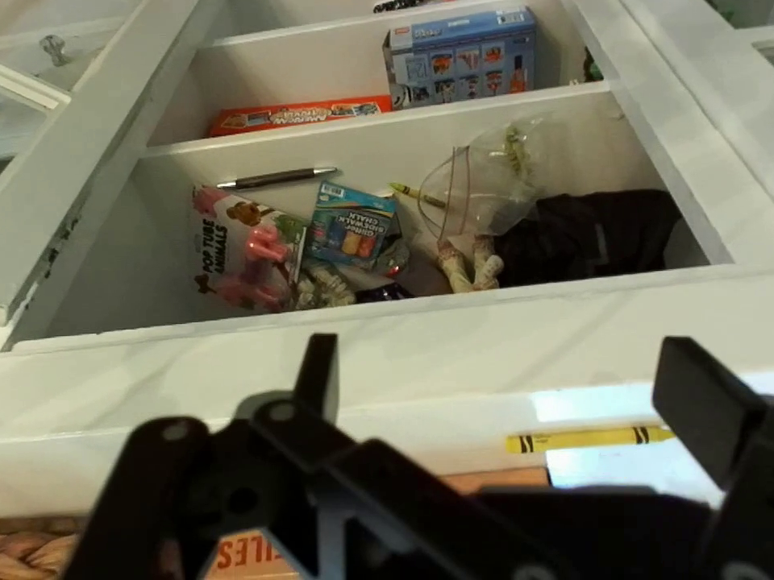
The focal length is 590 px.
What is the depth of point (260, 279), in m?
0.719
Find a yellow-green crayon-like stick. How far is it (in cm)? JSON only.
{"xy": [418, 195], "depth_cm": 66.7}
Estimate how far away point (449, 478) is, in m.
0.350
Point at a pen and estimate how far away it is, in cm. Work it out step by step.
Location: (276, 177)
Opposite edges: (218, 188), (337, 169)
Apparent span = sqrt((337 - 218)^2 + (188 - 169)^2) = 121 px
True span: about 13.8 cm
Distance from the camera = focal length * true span / apparent span = 590 * 13.8 / 121 = 67.3 cm
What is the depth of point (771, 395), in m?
0.294
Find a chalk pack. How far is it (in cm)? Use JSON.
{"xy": [352, 223], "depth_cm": 67.2}
